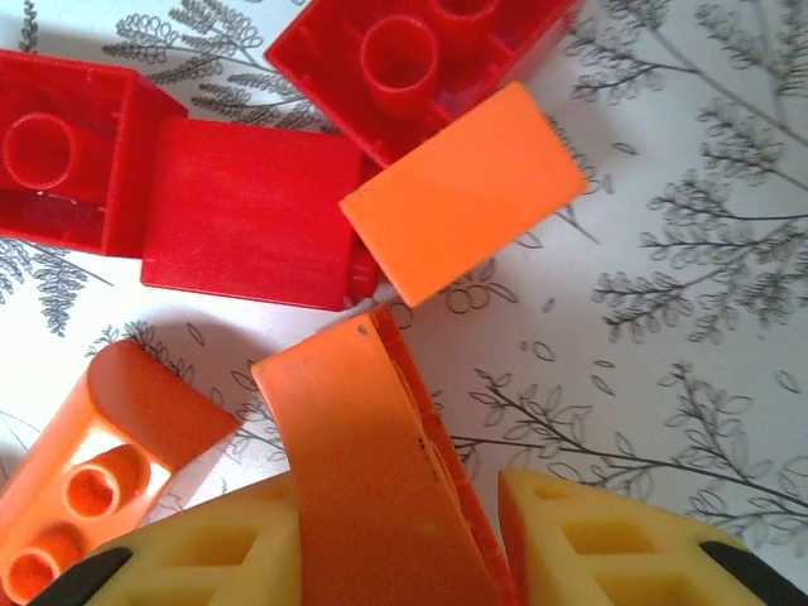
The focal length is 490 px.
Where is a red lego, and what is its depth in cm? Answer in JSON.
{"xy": [80, 123], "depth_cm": 8.9}
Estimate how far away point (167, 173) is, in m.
0.088
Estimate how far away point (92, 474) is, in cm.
7.5
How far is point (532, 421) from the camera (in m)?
0.103
